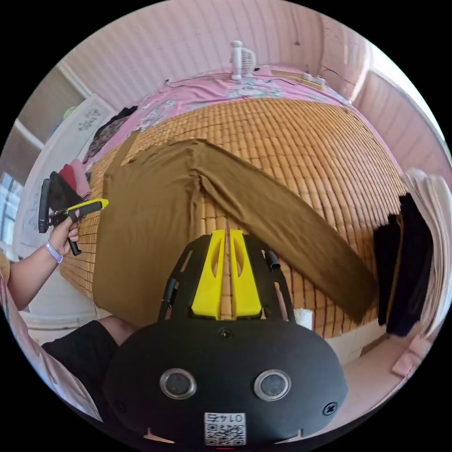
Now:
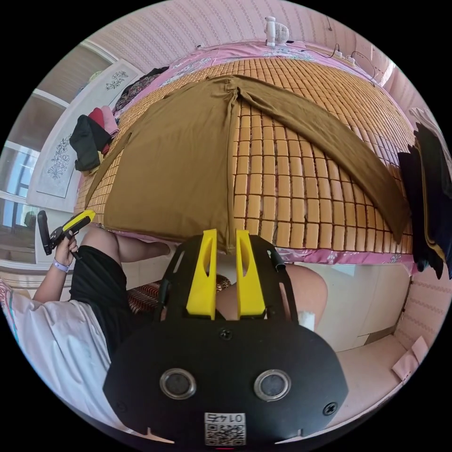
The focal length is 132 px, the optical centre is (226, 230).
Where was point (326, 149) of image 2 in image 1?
[289, 261]
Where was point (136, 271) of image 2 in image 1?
hidden
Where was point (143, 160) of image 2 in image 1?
[119, 252]
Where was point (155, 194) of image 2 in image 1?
[137, 296]
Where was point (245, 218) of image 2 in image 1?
hidden
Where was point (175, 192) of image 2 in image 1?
[154, 300]
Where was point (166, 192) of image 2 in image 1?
[147, 298]
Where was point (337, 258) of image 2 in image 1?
hidden
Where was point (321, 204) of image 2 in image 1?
hidden
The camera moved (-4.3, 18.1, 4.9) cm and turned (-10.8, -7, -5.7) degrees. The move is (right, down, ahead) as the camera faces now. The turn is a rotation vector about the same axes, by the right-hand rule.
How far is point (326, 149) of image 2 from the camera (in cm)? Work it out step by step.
Same point in image 1: (289, 261)
Lens distortion: too large to triangulate
Depth by eye ~ 17.7 cm
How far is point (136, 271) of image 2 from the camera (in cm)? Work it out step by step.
Same point in image 1: hidden, so can't triangulate
Depth by eye ~ 96.4 cm
